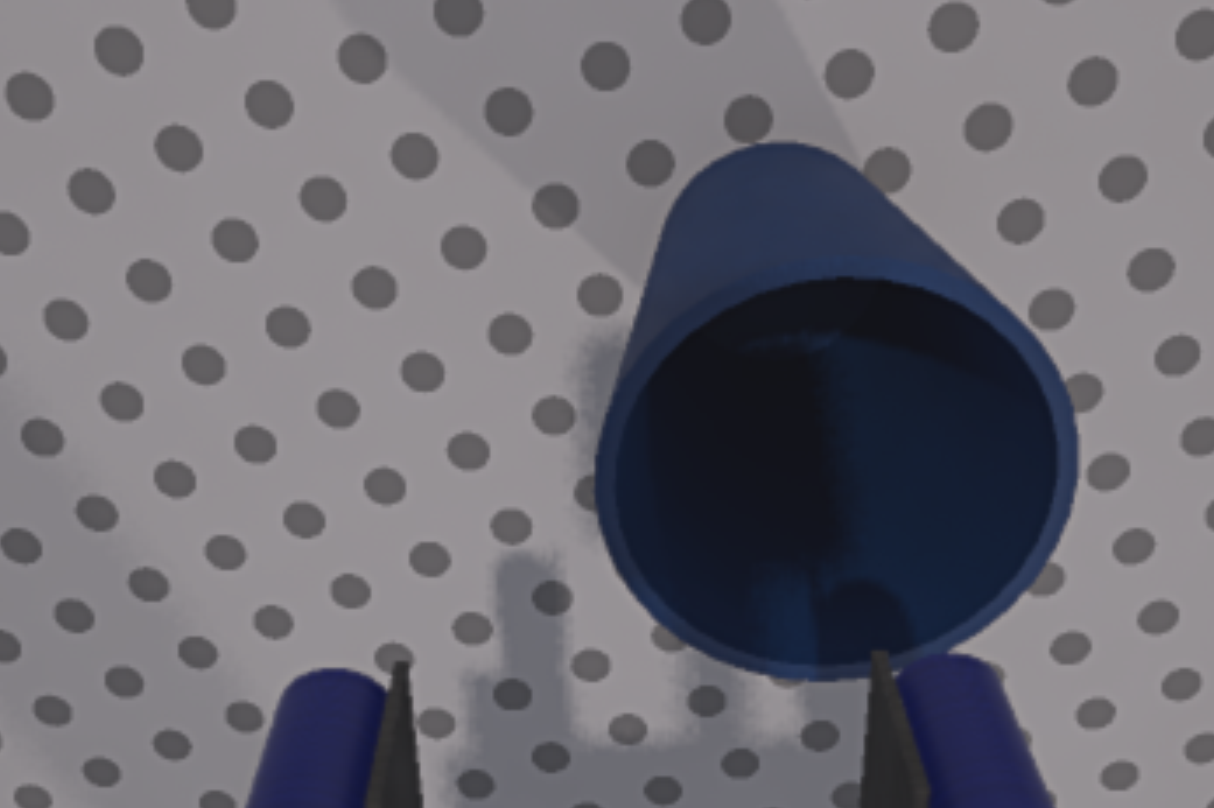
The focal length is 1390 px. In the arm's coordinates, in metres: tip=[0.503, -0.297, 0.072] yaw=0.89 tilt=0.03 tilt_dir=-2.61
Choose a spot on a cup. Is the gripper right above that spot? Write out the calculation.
Cup: pixel (827, 428)
Where the gripper would land: (641, 387)
Gap right in the picture: about 0.035 m
Gap up in the picture: about -0.023 m
Picture right, in the arm's axes = (cos(yaw), sin(yaw)) = (cos(0.89), sin(0.89)) = (0.629, 0.777)
Picture up, in the arm's axes = (-sin(yaw), cos(yaw)) = (-0.777, 0.629)
Move = gap right * picture right + gap up * picture up = 0.035 * (0.629, 0.777) + (-0.023) * (-0.777, 0.629) = (0.040, 0.013) m
New position = tip + move = (0.503, -0.297) + (0.040, 0.013) = (0.543, -0.284) m
Distance to move = sqrt(0.040^2 + 0.013^2) = 0.042 m
Lined up (within 0.02 m)? 0.042 >= 0.02, so no
